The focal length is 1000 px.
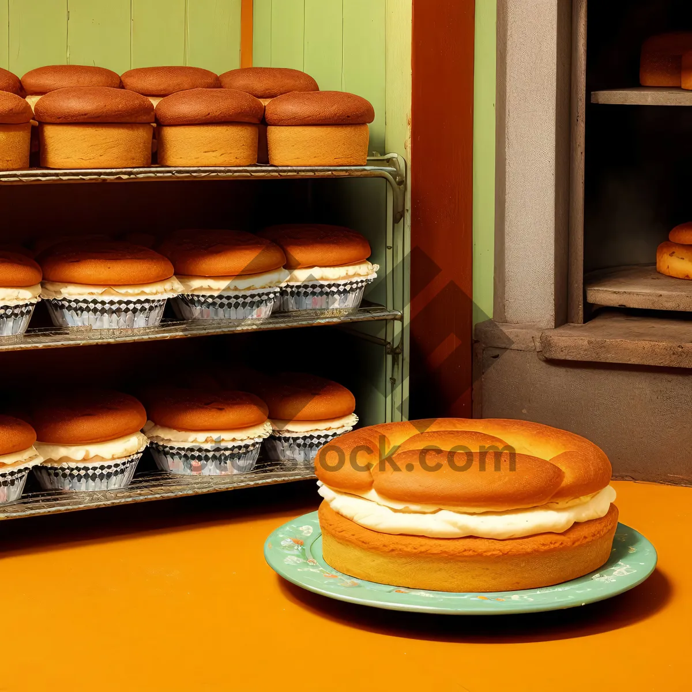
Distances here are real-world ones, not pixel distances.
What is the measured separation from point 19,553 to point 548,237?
1.52m

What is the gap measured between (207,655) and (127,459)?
2.18 feet

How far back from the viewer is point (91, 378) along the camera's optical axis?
261 cm

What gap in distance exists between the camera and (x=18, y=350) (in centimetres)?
219

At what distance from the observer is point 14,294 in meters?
2.03

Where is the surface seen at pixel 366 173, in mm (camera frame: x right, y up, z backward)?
(47, 394, -2283)

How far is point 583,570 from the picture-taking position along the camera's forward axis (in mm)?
1692

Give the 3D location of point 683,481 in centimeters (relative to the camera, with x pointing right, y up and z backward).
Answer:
(85, -34, -253)

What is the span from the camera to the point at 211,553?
82.7 inches

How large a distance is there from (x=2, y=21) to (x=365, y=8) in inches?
35.5

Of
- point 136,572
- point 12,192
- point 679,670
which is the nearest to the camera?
point 679,670

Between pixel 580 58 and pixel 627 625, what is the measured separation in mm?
1505

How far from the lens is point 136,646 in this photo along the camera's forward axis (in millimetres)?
1648

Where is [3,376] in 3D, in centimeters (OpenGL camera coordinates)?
(-85, -7, -247)

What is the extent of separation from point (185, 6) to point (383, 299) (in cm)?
97

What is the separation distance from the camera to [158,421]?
7.49 ft

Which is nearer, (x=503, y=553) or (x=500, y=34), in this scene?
(x=503, y=553)

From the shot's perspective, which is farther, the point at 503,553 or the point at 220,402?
the point at 220,402

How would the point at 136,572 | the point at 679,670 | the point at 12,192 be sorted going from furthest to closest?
the point at 12,192
the point at 136,572
the point at 679,670

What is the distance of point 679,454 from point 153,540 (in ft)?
4.31

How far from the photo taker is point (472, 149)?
2.69 m

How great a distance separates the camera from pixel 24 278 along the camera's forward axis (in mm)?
2031

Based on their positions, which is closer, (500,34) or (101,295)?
(101,295)
